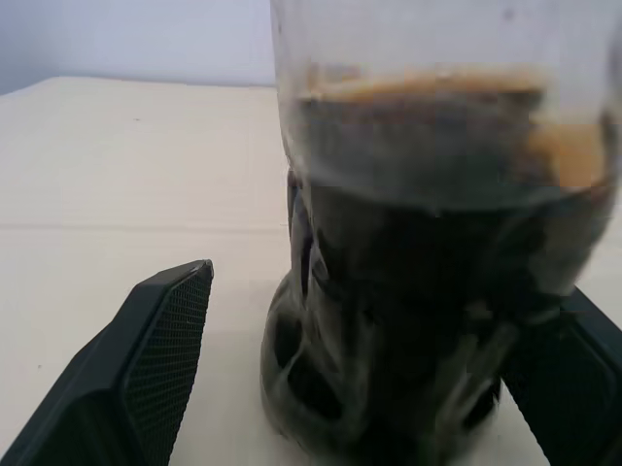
Input: From the camera, how far is pixel column 575, row 319?
Output: about 6.7cm
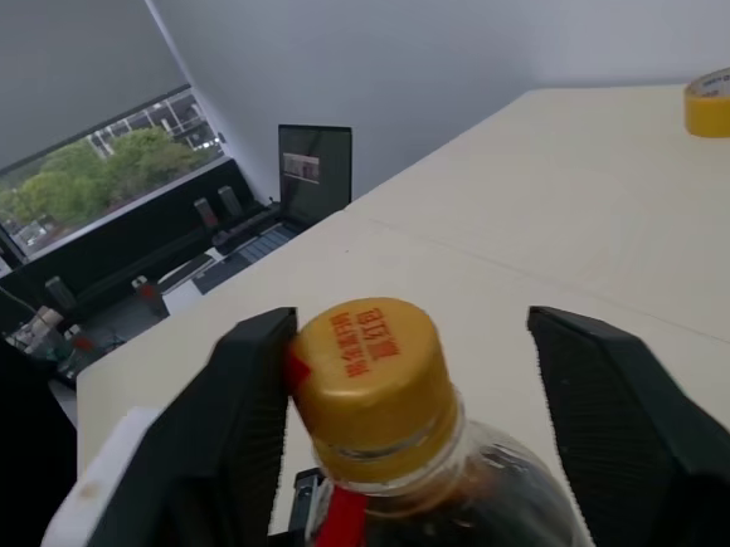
Input: From the camera, how far is the yellow cap seen at column 371, row 376?
Output: about 7.6cm
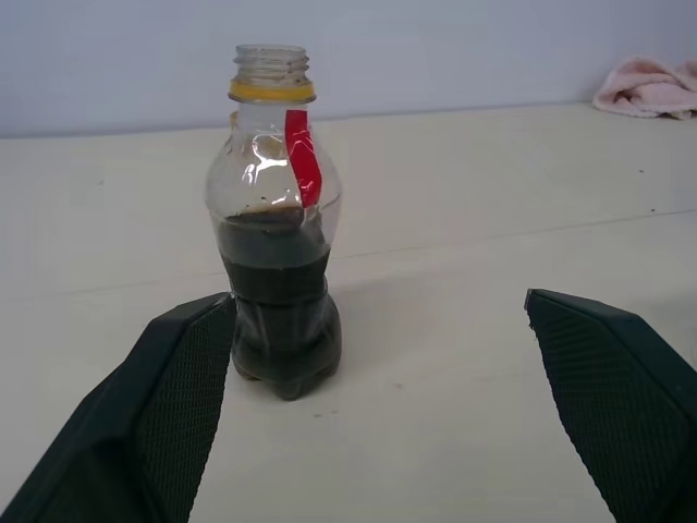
Input: From the camera, how far is the dark drink seen at column 281, row 316?
Output: about 17.9cm
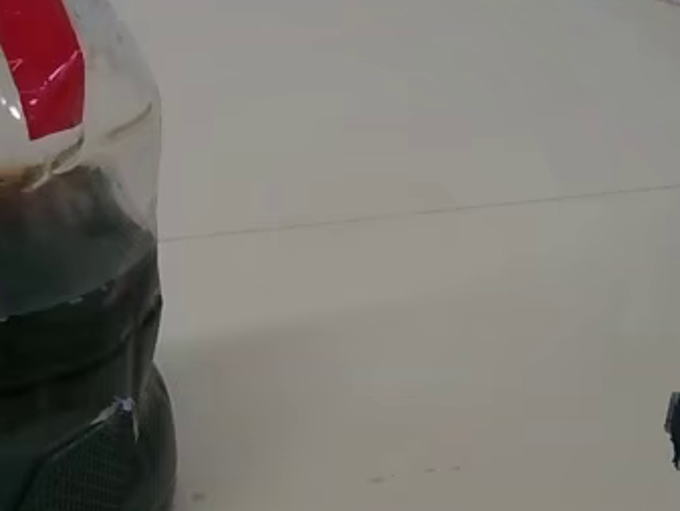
Input: From the camera, how far is pixel column 116, row 364?
Output: about 14.7cm
